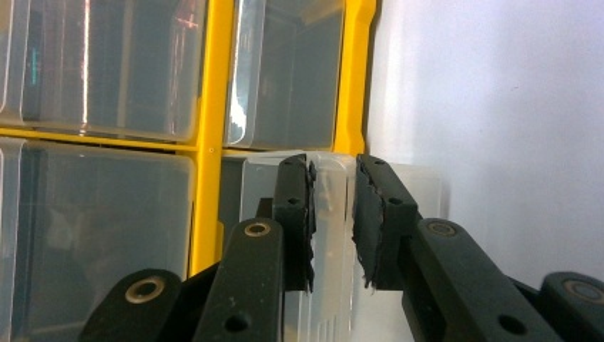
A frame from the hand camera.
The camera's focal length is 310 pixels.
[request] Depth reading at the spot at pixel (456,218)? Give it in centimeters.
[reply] 16.6
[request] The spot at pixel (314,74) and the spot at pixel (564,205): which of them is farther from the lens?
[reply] spot at pixel (314,74)
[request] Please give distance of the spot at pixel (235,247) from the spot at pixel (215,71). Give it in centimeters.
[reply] 12.3
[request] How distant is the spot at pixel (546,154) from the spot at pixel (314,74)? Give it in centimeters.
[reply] 13.5
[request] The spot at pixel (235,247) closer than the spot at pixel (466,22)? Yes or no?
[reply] Yes.
